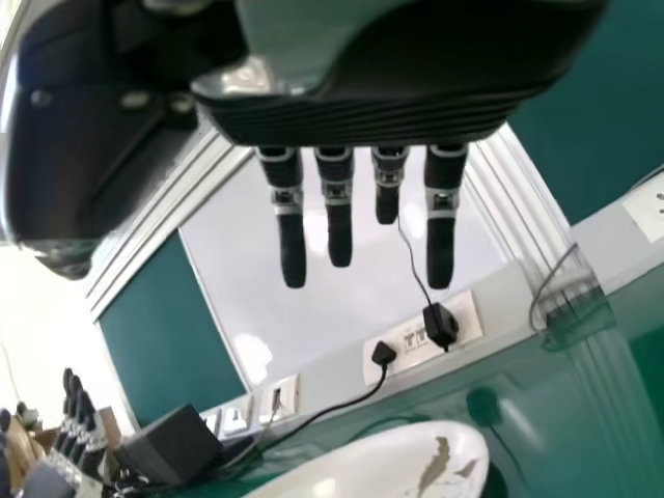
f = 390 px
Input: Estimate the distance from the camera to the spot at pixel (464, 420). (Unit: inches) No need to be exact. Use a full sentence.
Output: The spot at pixel (464, 420) lies at roughly 14 in from the camera.
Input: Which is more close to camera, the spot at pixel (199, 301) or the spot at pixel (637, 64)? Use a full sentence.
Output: Looking at the spot at pixel (199, 301) and the spot at pixel (637, 64), the camera sits closer to the spot at pixel (637, 64).
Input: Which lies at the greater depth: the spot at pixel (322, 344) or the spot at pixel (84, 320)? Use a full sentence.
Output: Of the spot at pixel (322, 344) and the spot at pixel (84, 320), the camera is farther from the spot at pixel (84, 320).
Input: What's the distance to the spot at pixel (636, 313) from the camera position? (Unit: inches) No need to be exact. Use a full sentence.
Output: Seen from the camera, the spot at pixel (636, 313) lies at a depth of 13 in.
